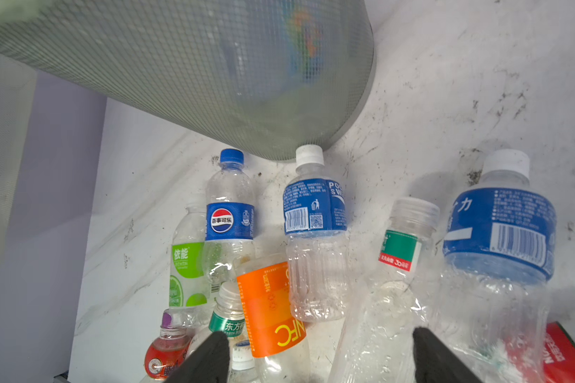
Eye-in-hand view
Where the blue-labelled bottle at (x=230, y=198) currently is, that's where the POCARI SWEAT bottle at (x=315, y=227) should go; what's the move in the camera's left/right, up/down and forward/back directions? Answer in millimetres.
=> left by 106; up by 27; forward by 77
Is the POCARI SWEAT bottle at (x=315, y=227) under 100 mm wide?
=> yes
